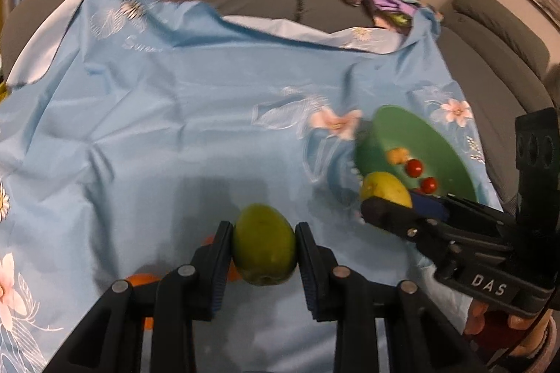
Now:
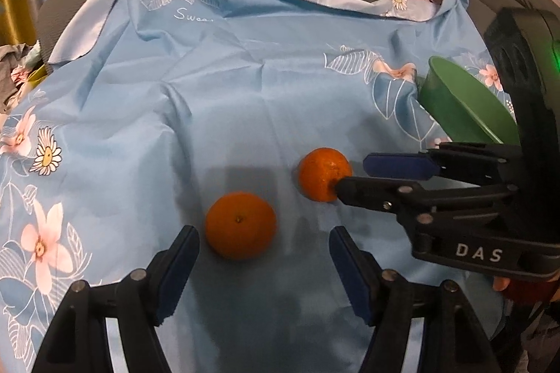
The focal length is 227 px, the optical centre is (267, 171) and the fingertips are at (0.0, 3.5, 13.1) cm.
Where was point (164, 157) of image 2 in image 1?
[84, 233]
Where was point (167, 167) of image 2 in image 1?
[86, 244]
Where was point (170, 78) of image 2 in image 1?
[98, 136]
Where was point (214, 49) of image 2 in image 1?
[144, 100]
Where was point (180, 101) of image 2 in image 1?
[104, 164]
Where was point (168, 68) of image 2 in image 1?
[100, 119]
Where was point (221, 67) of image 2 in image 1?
[145, 126]
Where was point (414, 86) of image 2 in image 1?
[352, 144]
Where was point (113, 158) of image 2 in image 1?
[47, 220]
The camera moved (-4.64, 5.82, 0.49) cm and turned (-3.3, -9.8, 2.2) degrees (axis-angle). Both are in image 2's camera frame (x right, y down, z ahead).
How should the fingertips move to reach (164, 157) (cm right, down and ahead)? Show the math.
In image 1: (84, 233)
Lens distortion: too large to triangulate
Depth by eye: about 15.7 cm
Right of the camera: about -7.7 cm
Down from the camera: about -1.0 cm
From the fingertips = (right, down, depth) - fingertips = (-7.7, -1.0, 15.7) - (0.0, 3.5, 13.1) = (-7.7, -4.5, 2.6) cm
Between the fingers? no
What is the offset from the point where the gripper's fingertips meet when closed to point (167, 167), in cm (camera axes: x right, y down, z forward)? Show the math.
In image 1: (86, 244)
Lens distortion: too large to triangulate
Depth by eye: about 15.2 cm
Right of the camera: about -7.2 cm
Down from the camera: about -0.3 cm
From the fingertips = (right, down, depth) - fingertips = (-7.2, -0.3, 15.2) - (0.0, 3.5, 13.1) = (-7.2, -3.8, 2.1) cm
Between the fingers? no
